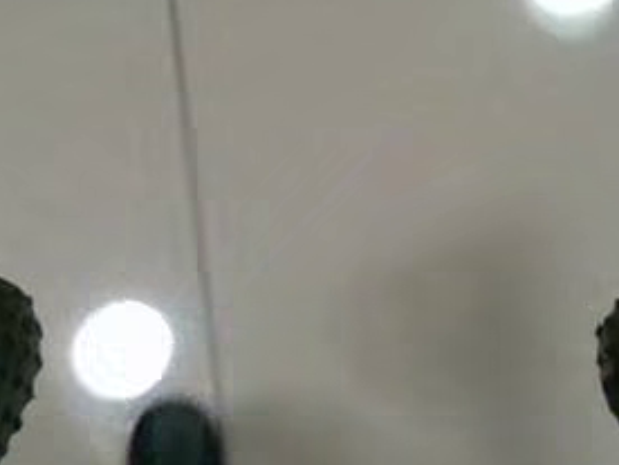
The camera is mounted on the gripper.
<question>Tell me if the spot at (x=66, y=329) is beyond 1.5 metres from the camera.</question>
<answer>no</answer>
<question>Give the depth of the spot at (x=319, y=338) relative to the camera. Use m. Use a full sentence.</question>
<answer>The estimated depth of the spot at (x=319, y=338) from the camera is 0.620 metres.</answer>
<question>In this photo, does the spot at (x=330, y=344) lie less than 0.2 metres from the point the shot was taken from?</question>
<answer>no</answer>
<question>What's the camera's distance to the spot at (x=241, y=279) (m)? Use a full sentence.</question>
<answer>The distance from the camera to the spot at (x=241, y=279) comes out to 0.627 metres.</answer>
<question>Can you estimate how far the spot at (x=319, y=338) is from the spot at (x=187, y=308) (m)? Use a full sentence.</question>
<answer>As the crow flies, the spot at (x=187, y=308) to the spot at (x=319, y=338) is 0.094 metres.</answer>
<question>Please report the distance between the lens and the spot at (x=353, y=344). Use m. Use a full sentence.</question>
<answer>Looking through the camera, the spot at (x=353, y=344) is about 0.619 metres away.</answer>
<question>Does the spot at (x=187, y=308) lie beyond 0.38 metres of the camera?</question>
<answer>yes</answer>
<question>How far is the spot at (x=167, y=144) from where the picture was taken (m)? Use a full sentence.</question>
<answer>The distance from the camera to the spot at (x=167, y=144) is 0.631 metres.</answer>
